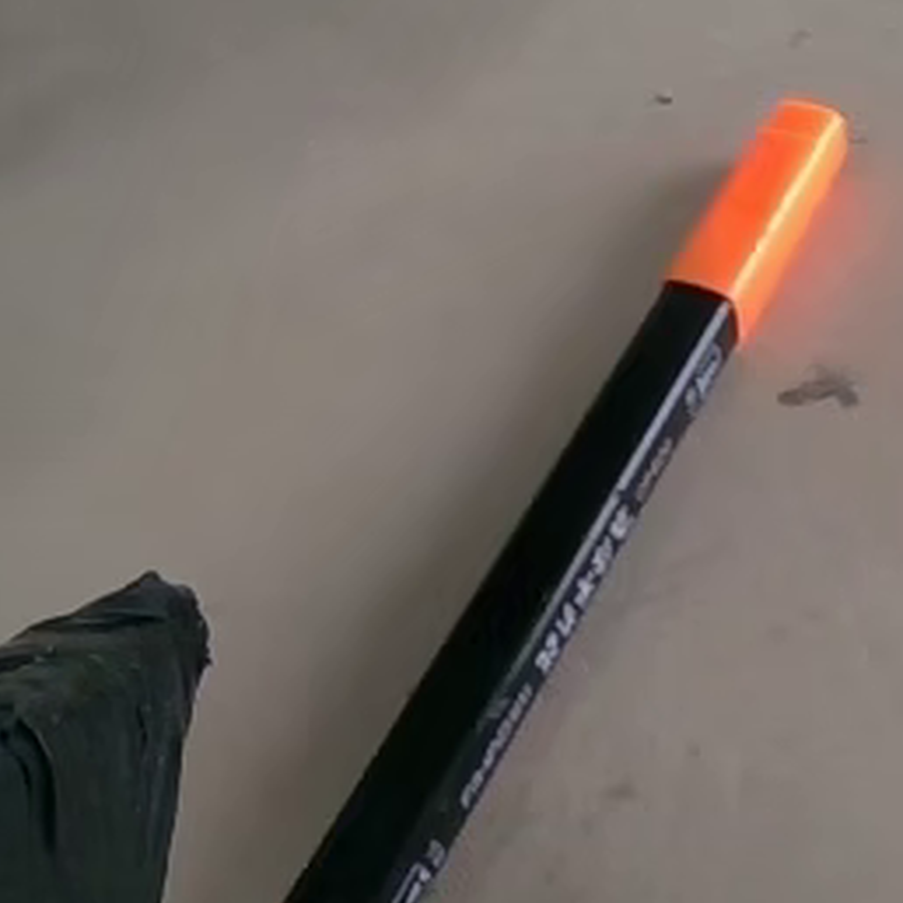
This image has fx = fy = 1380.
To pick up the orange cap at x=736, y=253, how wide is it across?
0.4 inches, roughly.

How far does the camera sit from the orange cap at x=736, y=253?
Looks like 6.4 inches.

